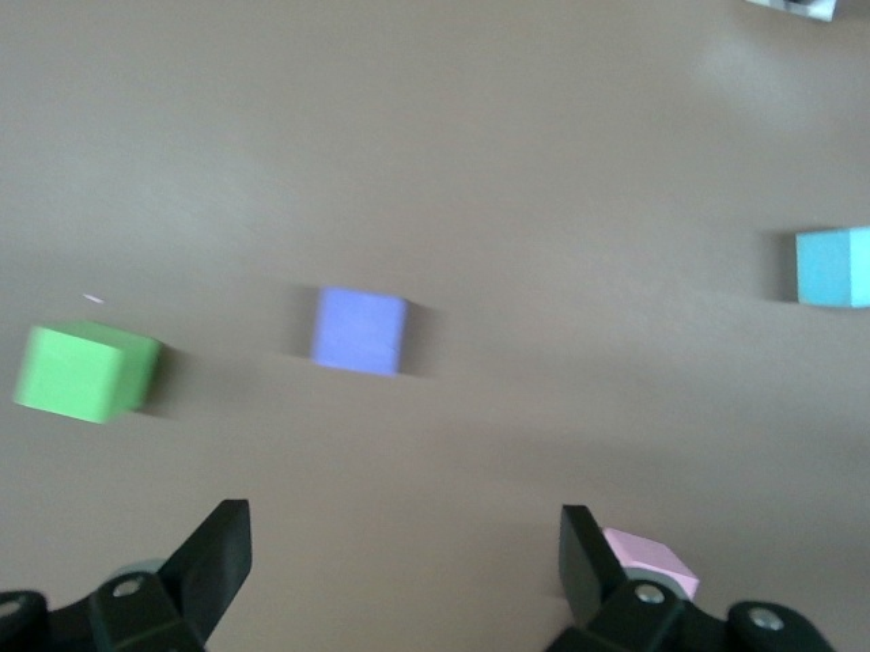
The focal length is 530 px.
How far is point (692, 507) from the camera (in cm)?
48.4
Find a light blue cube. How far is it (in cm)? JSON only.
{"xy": [831, 265], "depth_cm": 42.9}
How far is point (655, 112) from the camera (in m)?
0.450
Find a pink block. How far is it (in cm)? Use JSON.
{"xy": [651, 556], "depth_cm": 44.2}
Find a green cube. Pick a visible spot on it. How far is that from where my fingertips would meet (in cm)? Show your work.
Where the fingertips would meet: pixel (406, 530), depth ≈ 16.4 cm
Green cube: pixel (83, 371), depth ≈ 38.4 cm
Ahead = object depth − fingertip depth = 38.4 − 16.4 = 22.0 cm
Right of the fingertips ≈ -25.1 cm
Down from the fingertips ≈ -3.3 cm
Distance = √(ahead² + right² + down²) = √(22.0² + (-25.1)² + (-3.3)²) = 33.5 cm
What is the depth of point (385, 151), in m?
0.440
